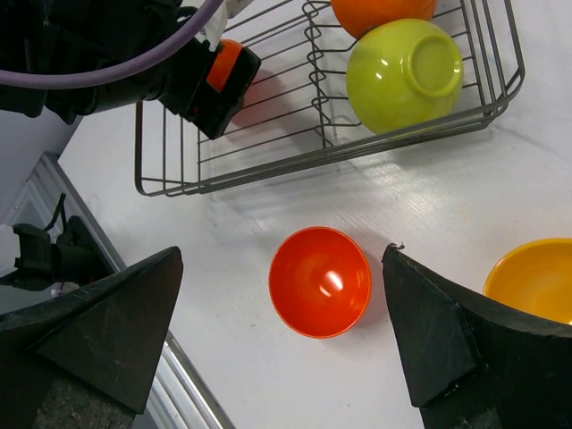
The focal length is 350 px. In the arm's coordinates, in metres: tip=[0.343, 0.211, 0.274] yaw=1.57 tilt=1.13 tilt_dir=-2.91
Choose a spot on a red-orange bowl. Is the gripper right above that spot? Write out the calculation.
Red-orange bowl: pixel (320, 274)
Spot straight below the gripper: (399, 273)
Gap right in the picture ≈ -0.084 m
Gap up in the picture ≈ -0.001 m
Picture right, in the arm's axes = (cos(yaw), sin(yaw)) = (cos(1.57), sin(1.57)) = (0.001, 1.000)
Picture up, in the arm's axes = (-sin(yaw), cos(yaw)) = (-1.000, 0.001)
Move = gap right × picture right + gap up × picture up = -0.084 × (0.001, 1.000) + (-0.001) × (-1.000, 0.001) = (0.001, -0.084) m
New position = tip + move = (0.343, 0.211) + (0.001, -0.084) = (0.344, 0.127) m
Length of the move = √(0.001² + (-0.084)²) = 0.084 m
Lined up (within 0.02 m)? 0.084 ≥ 0.02, so no
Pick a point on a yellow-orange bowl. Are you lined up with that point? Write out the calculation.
Yellow-orange bowl: pixel (529, 281)
Spot straight below the gripper: (399, 273)
Gap right in the picture ≈ 0.114 m
Gap up in the picture ≈ -0.010 m
Picture right, in the arm's axes = (cos(yaw), sin(yaw)) = (cos(1.57), sin(1.57)) = (0.001, 1.000)
Picture up, in the arm's axes = (-sin(yaw), cos(yaw)) = (-1.000, 0.001)
Move = gap right × picture right + gap up × picture up = 0.114 × (0.001, 1.000) + (-0.010) × (-1.000, 0.001) = (0.010, 0.114) m
New position = tip + move = (0.343, 0.211) + (0.010, 0.114) = (0.353, 0.325) m
Length of the move = √(0.010² + 0.114²) = 0.114 m
Lined up (within 0.02 m)? 0.114 ≥ 0.02, so no
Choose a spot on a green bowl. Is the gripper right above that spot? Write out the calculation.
Green bowl: pixel (404, 82)
Spot straight below the gripper: (399, 273)
Gap right in the picture ≈ 0.035 m
Gap up in the picture ≈ 0.150 m
Picture right, in the arm's axes = (cos(yaw), sin(yaw)) = (cos(1.57), sin(1.57)) = (0.001, 1.000)
Picture up, in the arm's axes = (-sin(yaw), cos(yaw)) = (-1.000, 0.001)
Move = gap right × picture right + gap up × picture up = 0.035 × (0.001, 1.000) + 0.150 × (-1.000, 0.001) = (-0.150, 0.035) m
New position = tip + move = (0.343, 0.211) + (-0.150, 0.035) = (0.193, 0.246) m
Length of the move = √((-0.150)² + 0.035²) = 0.154 m
Lined up (within 0.02 m)? 0.154 ≥ 0.02, so no
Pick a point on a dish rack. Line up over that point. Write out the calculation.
Dish rack: pixel (297, 124)
Spot straight below the gripper: (399, 273)
Gap right in the picture ≈ -0.118 m
Gap up in the picture ≈ 0.193 m
Picture right, in the arm's axes = (cos(yaw), sin(yaw)) = (cos(1.57), sin(1.57)) = (0.001, 1.000)
Picture up, in the arm's axes = (-sin(yaw), cos(yaw)) = (-1.000, 0.001)
Move = gap right × picture right + gap up × picture up = -0.118 × (0.001, 1.000) + 0.193 × (-1.000, 0.001) = (-0.193, -0.118) m
New position = tip + move = (0.343, 0.211) + (-0.193, -0.118) = (0.150, 0.093) m
Length of the move = √((-0.193)² + (-0.118)²) = 0.226 m
Lined up before moving (within 0.02 m)? 0.226 ≥ 0.02, so no
